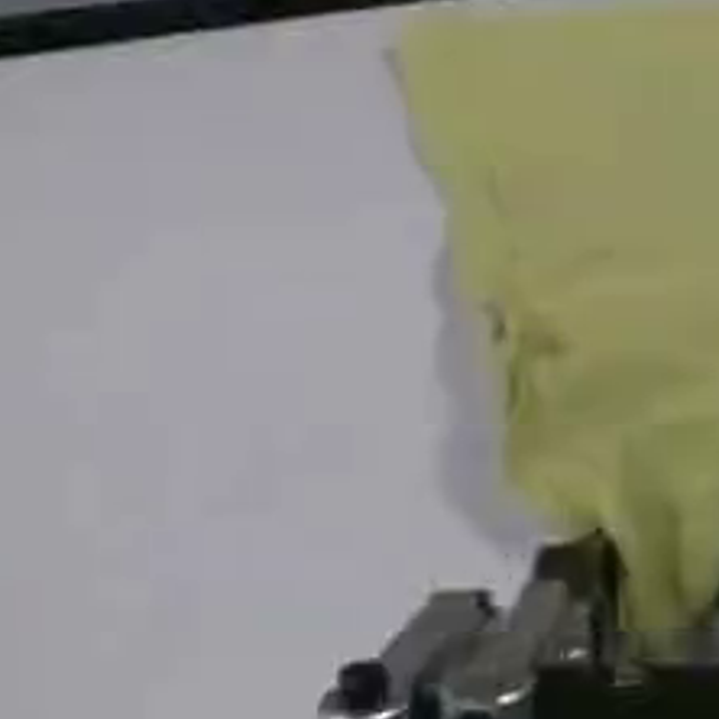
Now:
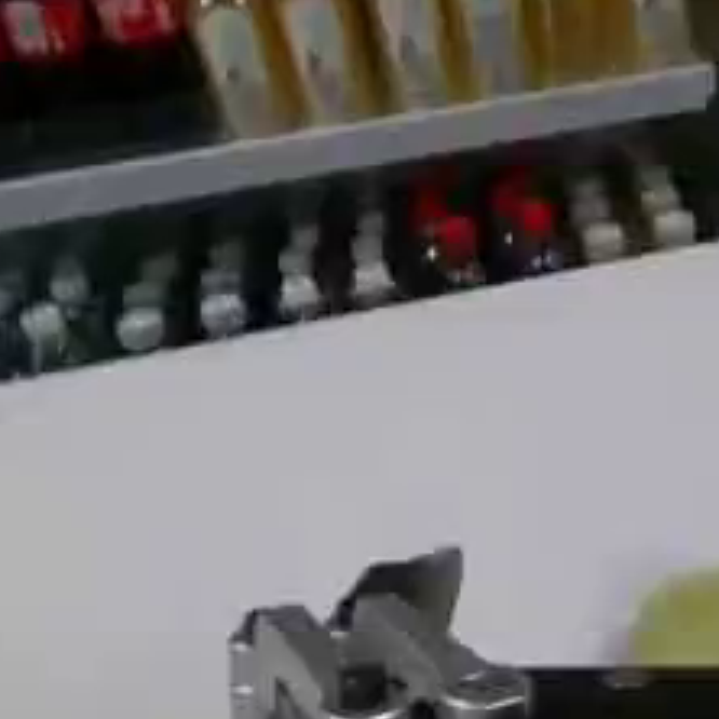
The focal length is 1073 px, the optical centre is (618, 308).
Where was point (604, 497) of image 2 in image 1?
[261, 134]
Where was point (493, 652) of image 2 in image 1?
[151, 204]
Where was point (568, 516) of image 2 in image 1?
[231, 144]
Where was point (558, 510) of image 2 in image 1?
[225, 140]
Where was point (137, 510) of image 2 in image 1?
out of view
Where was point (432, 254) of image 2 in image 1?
hidden
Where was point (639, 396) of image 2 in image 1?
[313, 86]
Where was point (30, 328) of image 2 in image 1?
out of view
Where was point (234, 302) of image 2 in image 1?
hidden
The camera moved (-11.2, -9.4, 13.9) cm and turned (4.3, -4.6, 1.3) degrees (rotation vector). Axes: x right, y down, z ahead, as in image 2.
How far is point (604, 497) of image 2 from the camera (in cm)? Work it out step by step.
Match in image 1: (261, 134)
Lens distortion: small
Corrected for the turn = (261, 134) rotated by (-4.3, 4.6, -1.3) degrees = (354, 226)
Shift in y = 226 - 497 = -271 px
Pixels from centre = 226 - 308 = -82 px
Depth = (focal length * move down - pixels from centre * move ahead) / shift = (1073 * (-9.4) - (-82) * 13.9) / (-271) = (-10086.2 - (-1139.8)) / (-271) = -8946.4 / (-271) = 33.0 cm
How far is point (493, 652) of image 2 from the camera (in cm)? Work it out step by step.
Match in image 1: (151, 204)
Lens distortion: small
Corrected for the turn = (151, 204) rotated by (-4.3, 4.6, -1.3) degrees = (251, 296)
Shift in y = 296 - 652 = -356 px
Pixels from centre = 296 - 308 = -12 px
Depth = (focal length * move down - pixels from centre * move ahead) / shift = (1073 * (-9.4) - (-12) * 13.9) / (-356) = (-10086.2 - (-166.8)) / (-356) = -9919.4 / (-356) = 27.9 cm
